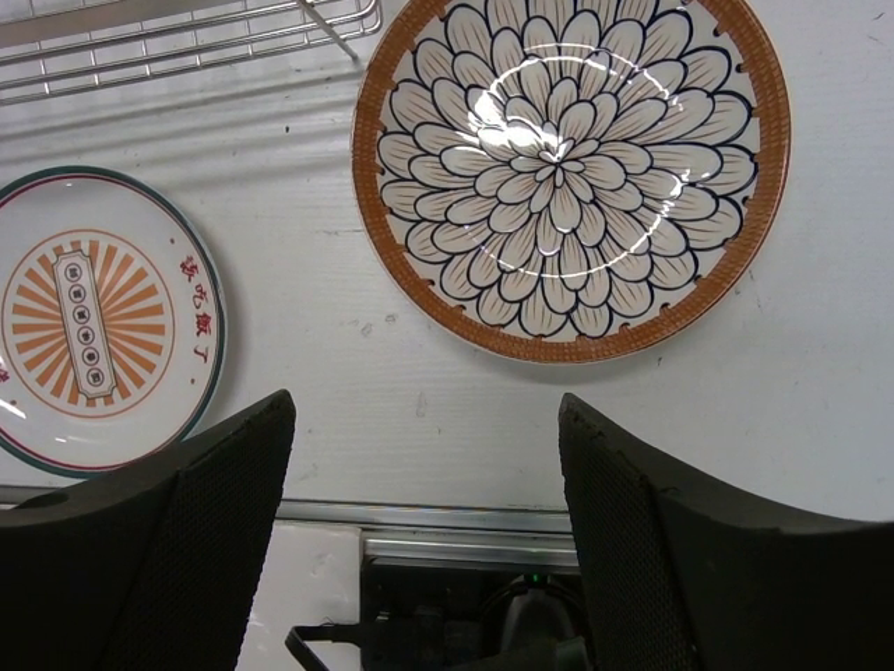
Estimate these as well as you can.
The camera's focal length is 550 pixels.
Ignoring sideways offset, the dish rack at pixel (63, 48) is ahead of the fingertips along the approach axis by 25.1cm.
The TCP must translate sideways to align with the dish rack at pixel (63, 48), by 22.0cm to the left.
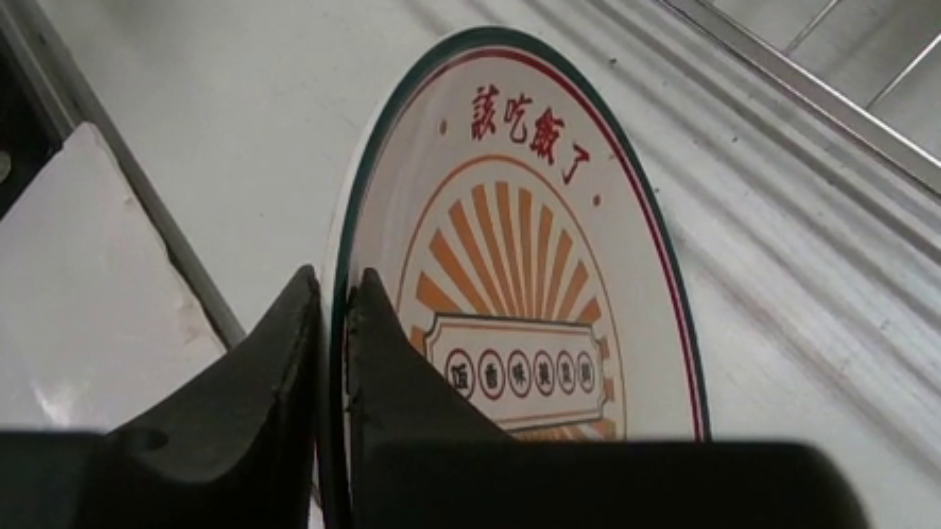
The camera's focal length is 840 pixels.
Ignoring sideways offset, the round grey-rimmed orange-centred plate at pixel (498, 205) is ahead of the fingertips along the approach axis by 3.6cm.
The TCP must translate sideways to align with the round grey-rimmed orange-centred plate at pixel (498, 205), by 3.4cm to the right.
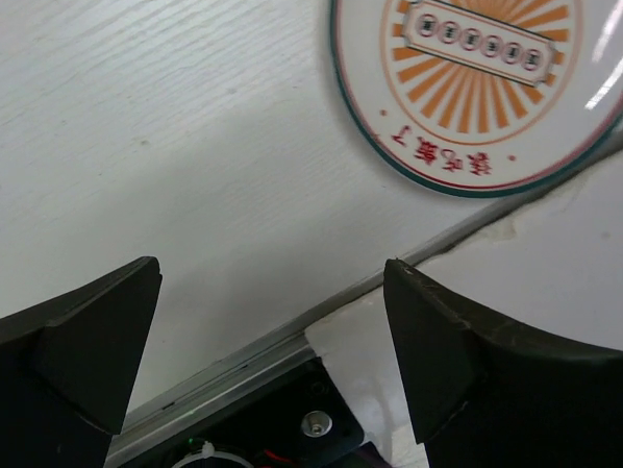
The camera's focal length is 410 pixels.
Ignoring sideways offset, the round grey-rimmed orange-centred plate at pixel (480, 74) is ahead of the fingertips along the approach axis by 12.0cm.
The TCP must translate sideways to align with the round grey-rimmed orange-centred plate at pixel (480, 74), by 11.1cm to the right.
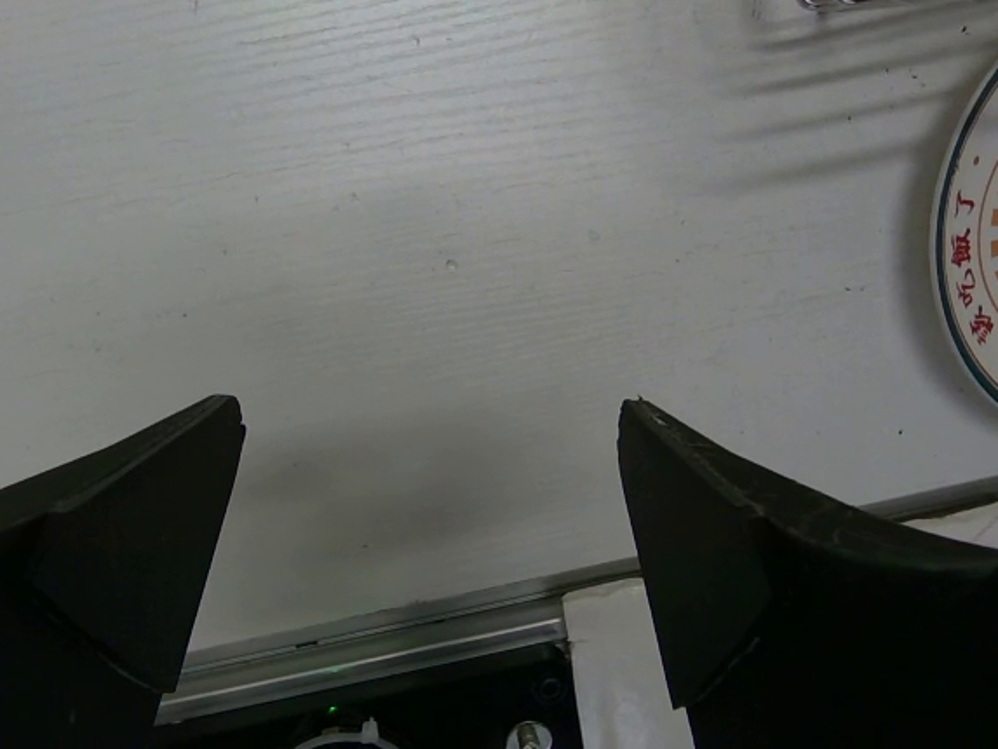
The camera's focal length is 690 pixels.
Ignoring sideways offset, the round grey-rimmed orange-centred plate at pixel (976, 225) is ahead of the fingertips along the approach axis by 11.6cm.
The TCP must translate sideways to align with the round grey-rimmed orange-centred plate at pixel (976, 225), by 20.5cm to the right.
